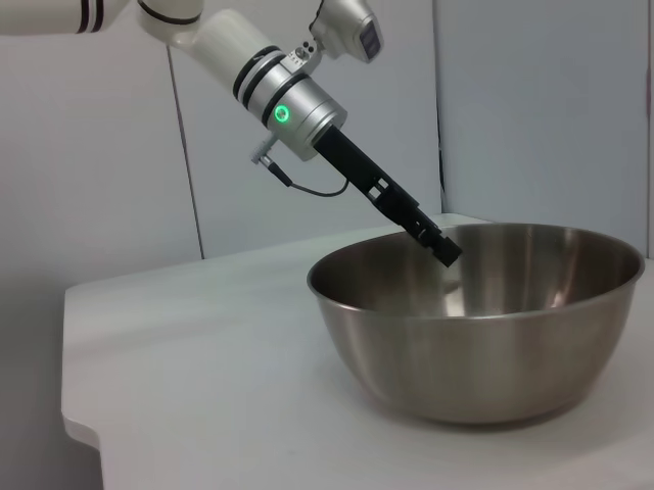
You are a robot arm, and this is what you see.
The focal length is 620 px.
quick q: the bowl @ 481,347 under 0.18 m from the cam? nope
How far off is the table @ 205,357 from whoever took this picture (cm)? Looks like 54.0 cm.
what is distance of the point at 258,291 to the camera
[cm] Close to 71.4 cm.
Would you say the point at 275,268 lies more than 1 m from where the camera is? nope
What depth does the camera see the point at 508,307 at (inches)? About 19.8 in.
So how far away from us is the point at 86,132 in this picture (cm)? The depth is 79.9 cm.
